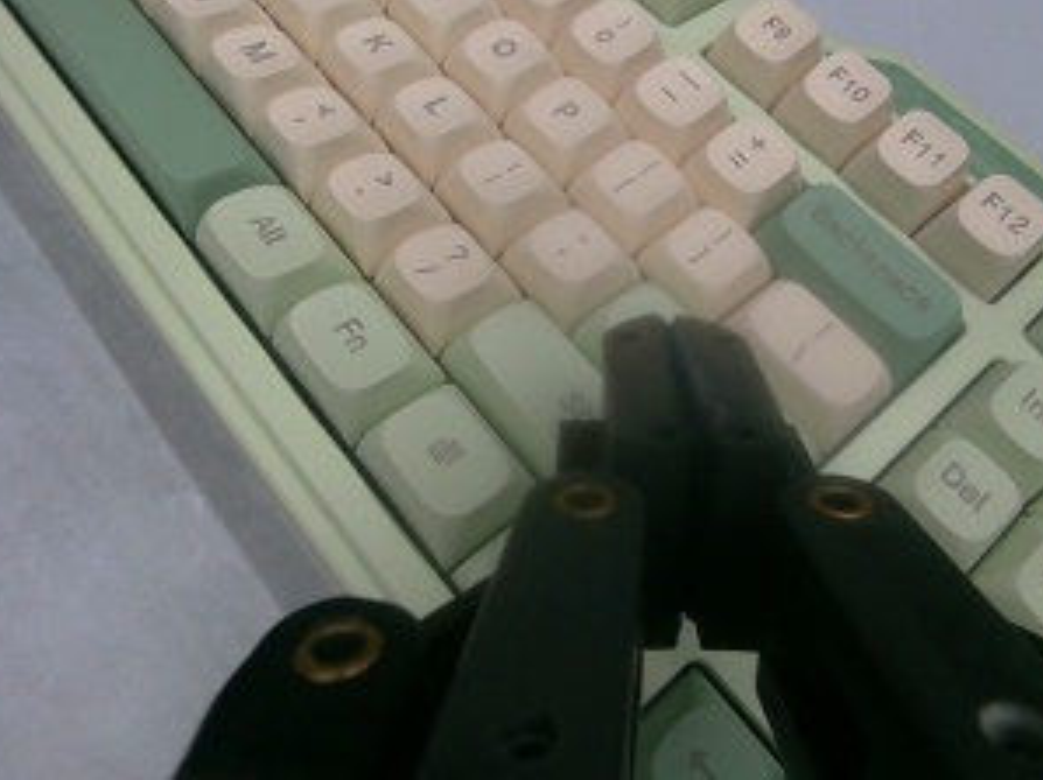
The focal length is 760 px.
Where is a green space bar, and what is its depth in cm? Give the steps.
Position in the image: (194, 159)
Edge pixels: (77, 95), (156, 32)
Span in pixels = sqrt((156 - 77)^2 + (95 - 32)^2) = 101 px
Actual span ≈ 1.8 cm
Distance = focal length * actual span / span in pixels = 760 * 1.8 / 101 = 13.5 cm
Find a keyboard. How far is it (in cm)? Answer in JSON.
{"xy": [418, 155], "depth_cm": 13.4}
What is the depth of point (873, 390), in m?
0.121
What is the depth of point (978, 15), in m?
0.234
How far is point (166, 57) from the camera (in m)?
0.134
